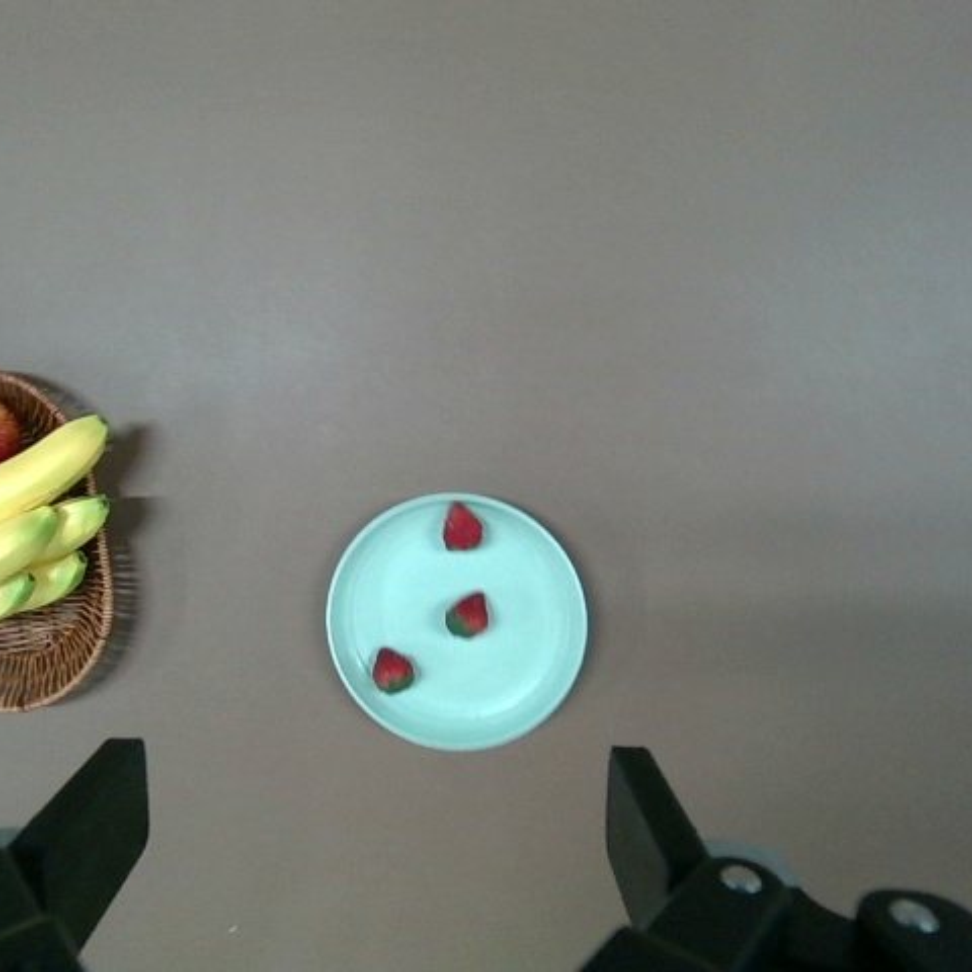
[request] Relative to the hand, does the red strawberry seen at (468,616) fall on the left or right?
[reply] Right, no doubt.
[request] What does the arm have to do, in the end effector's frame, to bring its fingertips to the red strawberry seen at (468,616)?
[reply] You'd move 41 mm to the right, 69 mm down and 434 mm forward.
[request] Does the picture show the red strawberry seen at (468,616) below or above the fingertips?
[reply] The red strawberry seen at (468,616) appears above the fingertips in the picture.
